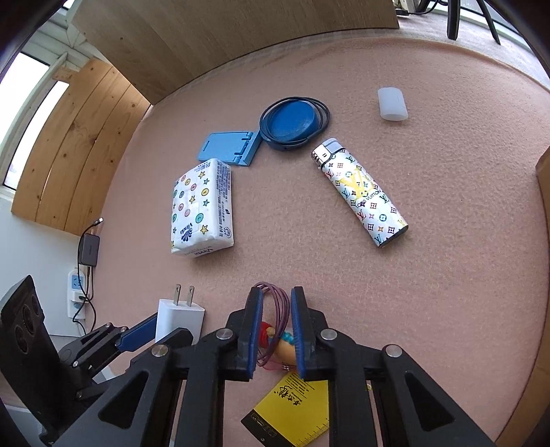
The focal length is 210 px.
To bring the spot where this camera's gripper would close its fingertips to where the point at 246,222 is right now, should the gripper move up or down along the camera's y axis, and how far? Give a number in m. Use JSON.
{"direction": "up", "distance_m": 0.049}

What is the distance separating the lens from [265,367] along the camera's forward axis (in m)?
0.127

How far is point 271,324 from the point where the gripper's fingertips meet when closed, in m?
0.022

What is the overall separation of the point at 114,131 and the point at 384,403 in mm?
624

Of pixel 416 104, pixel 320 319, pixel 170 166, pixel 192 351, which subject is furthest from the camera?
pixel 170 166

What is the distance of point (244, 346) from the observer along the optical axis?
7.2cm

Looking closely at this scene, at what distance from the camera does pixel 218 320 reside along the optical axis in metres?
0.155

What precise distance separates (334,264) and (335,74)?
183 millimetres

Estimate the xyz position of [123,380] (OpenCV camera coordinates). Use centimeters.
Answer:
(-5.2, 4.8, 4.6)

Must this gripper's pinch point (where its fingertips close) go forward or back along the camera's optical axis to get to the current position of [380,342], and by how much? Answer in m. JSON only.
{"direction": "back", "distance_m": 0.027}

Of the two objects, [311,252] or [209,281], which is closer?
[311,252]

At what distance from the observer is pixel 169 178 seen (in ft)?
0.776

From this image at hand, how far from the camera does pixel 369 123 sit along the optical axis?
0.134 metres

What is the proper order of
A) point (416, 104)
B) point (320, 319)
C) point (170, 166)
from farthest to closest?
point (170, 166)
point (416, 104)
point (320, 319)

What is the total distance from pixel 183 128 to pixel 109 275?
27.0cm

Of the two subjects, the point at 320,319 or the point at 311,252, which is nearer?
the point at 320,319

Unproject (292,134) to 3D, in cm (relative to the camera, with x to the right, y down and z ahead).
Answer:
(1.2, -7.9, 14.7)

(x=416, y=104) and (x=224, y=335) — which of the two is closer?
(x=224, y=335)

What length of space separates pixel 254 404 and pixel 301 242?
128 mm

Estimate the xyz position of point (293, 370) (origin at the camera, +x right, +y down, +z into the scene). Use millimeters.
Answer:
(11, 86, 119)

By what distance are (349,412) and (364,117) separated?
0.179 metres

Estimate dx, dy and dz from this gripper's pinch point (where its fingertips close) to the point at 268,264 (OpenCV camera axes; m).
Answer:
(-0.007, -0.019, 0.017)

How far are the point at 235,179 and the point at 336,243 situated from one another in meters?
0.106

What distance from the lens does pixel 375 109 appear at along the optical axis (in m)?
0.133

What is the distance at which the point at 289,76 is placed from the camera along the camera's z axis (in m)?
0.186

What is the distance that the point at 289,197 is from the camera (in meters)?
0.151

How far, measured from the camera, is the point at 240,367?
6.5cm
